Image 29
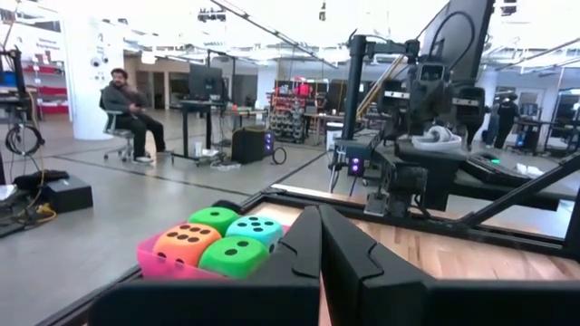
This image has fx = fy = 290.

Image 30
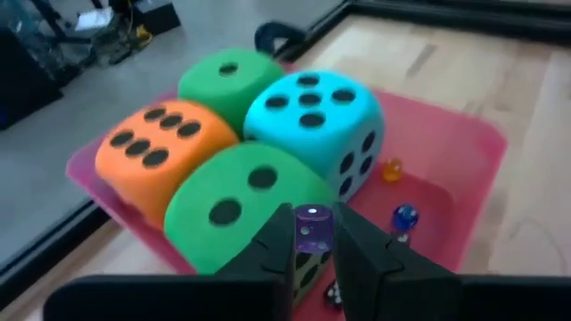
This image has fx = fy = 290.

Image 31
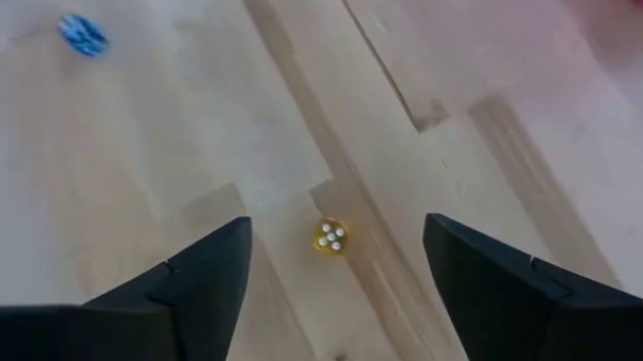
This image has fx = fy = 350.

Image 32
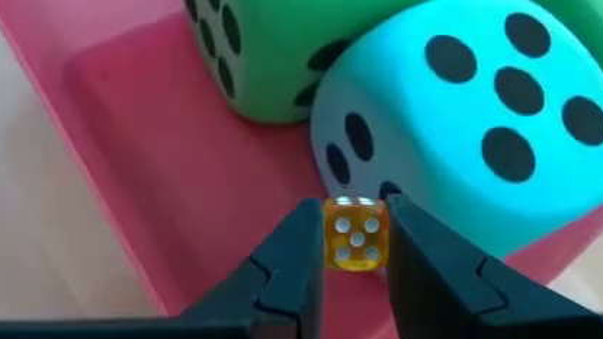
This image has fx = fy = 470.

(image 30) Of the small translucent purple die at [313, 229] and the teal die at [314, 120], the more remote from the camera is the teal die.
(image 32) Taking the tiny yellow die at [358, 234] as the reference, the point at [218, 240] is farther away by 0.3 ft.
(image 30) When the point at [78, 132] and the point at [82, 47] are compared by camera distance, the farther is the point at [82, 47].
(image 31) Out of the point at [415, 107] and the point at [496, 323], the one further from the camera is the point at [415, 107].
